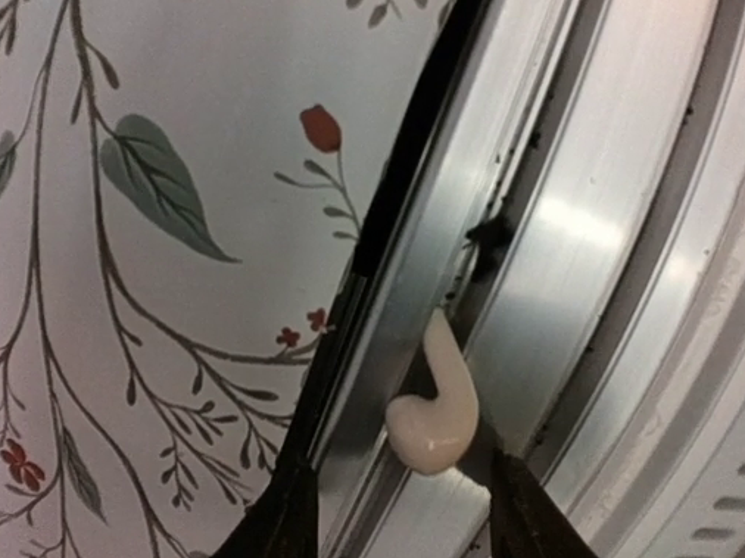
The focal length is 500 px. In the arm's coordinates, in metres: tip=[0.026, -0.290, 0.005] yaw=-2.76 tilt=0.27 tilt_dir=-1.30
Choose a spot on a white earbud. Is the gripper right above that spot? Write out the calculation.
White earbud: at (432, 432)
Where the gripper would land: (404, 471)
Offset right in the picture ≈ 0.005 m
Offset up in the picture ≈ 0.017 m
Picture right, in the arm's axes = (cos(yaw), sin(yaw)) = (cos(-2.76), sin(-2.76)) = (-0.928, -0.372)
Picture up, in the arm's axes = (-sin(yaw), cos(yaw)) = (0.372, -0.928)
Move = offset right × picture right + offset up × picture up = 0.005 × (-0.928, -0.372) + 0.017 × (0.372, -0.928) = (0.002, -0.018) m
Target = tip + move = (0.026, -0.290) + (0.002, -0.018) = (0.028, -0.308) m
Length of the move = √(0.002² + (-0.018)²) = 0.018 m
Lined up (within 0.02 m)? 0.018 < 0.02, so yes
